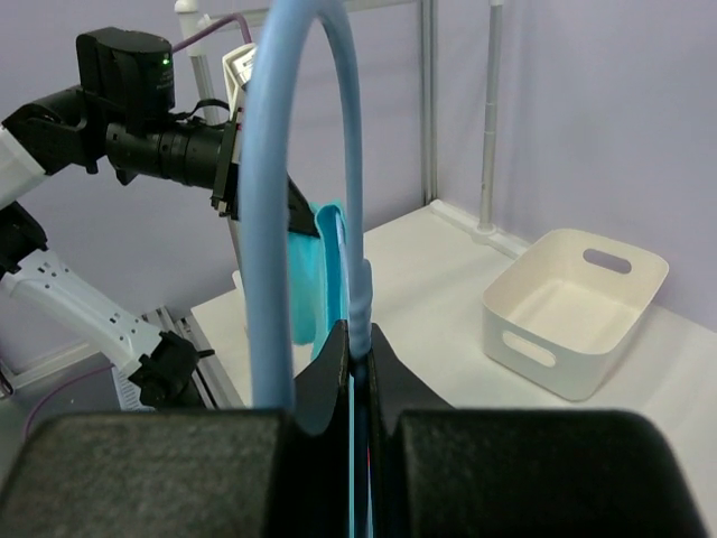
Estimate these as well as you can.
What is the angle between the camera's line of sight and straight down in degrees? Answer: 55
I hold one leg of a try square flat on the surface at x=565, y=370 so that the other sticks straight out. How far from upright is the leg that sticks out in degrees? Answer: 84
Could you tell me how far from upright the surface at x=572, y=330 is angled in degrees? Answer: 90
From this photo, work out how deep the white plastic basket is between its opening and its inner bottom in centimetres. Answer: 11.0
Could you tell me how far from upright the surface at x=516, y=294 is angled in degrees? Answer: 6
